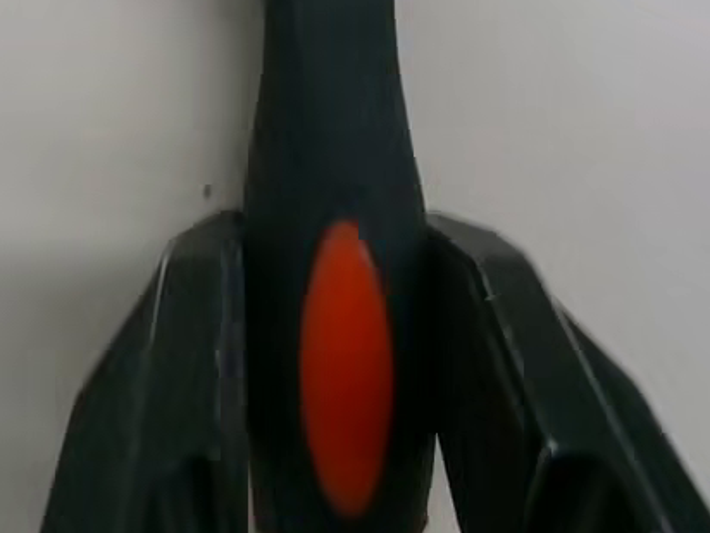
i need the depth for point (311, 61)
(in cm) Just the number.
8.2
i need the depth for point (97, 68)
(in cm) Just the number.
9.7
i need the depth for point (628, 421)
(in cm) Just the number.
6.3
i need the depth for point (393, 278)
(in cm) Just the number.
7.9
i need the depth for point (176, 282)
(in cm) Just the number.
6.8
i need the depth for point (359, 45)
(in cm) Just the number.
8.2
